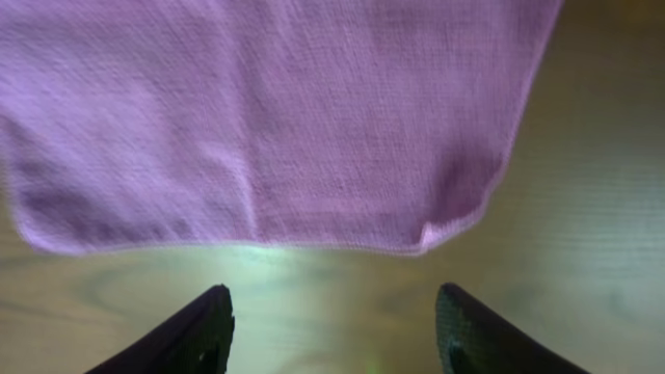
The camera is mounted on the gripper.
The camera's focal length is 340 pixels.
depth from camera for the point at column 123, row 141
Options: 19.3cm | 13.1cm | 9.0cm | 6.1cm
19.3cm
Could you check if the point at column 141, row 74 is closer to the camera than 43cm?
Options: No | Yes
Yes
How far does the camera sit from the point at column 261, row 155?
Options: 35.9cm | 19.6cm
19.6cm
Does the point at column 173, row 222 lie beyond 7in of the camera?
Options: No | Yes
Yes
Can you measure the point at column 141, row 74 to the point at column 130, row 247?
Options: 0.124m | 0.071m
0.124m
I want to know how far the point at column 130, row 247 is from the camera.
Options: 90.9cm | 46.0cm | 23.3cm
23.3cm
